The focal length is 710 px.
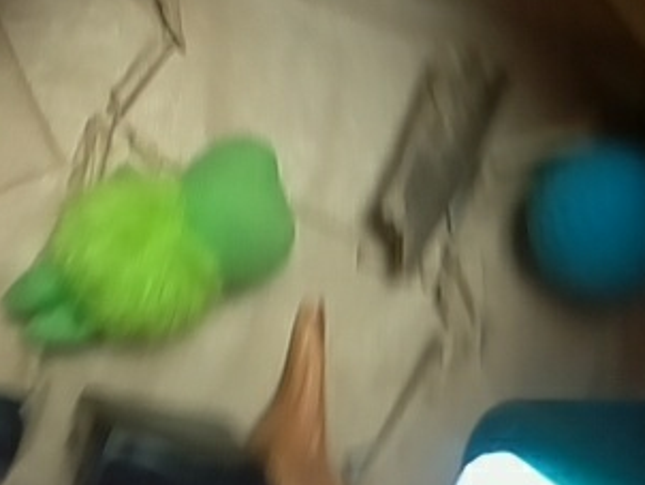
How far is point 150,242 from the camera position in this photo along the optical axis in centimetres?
16.9

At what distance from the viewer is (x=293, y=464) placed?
19.7 centimetres

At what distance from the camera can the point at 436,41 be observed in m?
0.219

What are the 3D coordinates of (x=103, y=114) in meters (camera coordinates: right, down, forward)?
(-0.062, -0.037, 0.197)

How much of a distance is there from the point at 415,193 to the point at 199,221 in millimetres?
71

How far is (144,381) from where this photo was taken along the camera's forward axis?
195 millimetres

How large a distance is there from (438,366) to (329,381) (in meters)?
0.032

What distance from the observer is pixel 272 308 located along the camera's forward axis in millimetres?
207

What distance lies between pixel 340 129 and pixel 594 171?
69mm

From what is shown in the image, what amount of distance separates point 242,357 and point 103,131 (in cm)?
7.7

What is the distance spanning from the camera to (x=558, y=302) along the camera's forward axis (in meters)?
0.223

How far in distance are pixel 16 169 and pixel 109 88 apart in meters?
0.037

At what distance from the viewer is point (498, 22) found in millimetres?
222

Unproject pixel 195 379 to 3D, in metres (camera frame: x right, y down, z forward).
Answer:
(-0.035, 0.039, 0.199)

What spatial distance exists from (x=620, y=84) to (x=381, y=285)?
0.306ft

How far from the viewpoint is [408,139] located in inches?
8.54

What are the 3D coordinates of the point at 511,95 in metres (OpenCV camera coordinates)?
(0.055, -0.043, 0.222)

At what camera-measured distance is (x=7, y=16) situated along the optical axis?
0.193 metres
